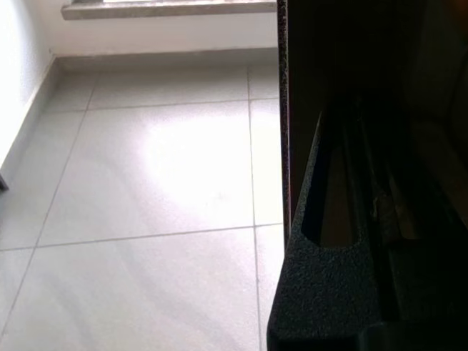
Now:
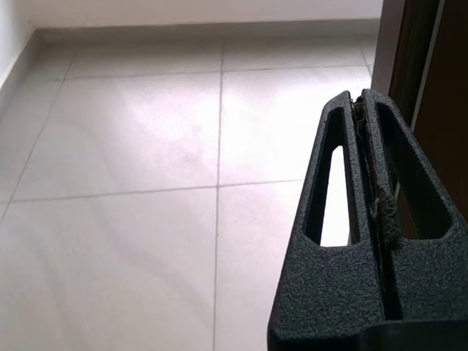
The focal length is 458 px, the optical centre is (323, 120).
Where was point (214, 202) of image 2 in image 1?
[252, 244]
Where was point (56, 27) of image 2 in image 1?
[77, 55]
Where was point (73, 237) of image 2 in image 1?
[104, 286]
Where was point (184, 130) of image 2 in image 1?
[215, 164]
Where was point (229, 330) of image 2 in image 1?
out of view
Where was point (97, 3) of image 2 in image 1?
[120, 31]
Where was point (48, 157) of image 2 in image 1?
[74, 196]
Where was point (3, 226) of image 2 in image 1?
[29, 274]
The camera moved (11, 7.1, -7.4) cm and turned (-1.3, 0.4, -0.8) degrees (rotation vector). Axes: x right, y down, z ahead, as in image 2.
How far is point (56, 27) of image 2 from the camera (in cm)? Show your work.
Same point in image 1: (77, 55)
Lens distortion: small
With the camera's turn undone = (77, 55) rotated by (1.3, -0.4, 0.8) degrees = (73, 41)
Disparity in x = 73 - 56 = 17 px
Pixels from centre = 73 - 323 = -250 px
Depth = (focal length * move right - pixels from centre * move ahead) / disparity = (458 * 11 - (-250) * (-7.4)) / 17 = (5038 - 1850) / 17 = 3188 / 17 = 187.5 cm
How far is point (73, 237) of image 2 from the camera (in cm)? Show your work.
Same point in image 1: (104, 286)
Lens distortion: small
With the camera's turn undone = (104, 286) rotated by (1.3, -0.4, 0.8) degrees = (100, 272)
Disparity in y = 272 - 237 = 35 px
Pixels from centre = 272 - 120 = 152 px
Depth = (focal length * move down - pixels from centre * move ahead) / disparity = (458 * 7.1 - 152 * (-7.4)) / 35 = (3251.8 - (-1124.8)) / 35 = 4376.6 / 35 = 125.0 cm
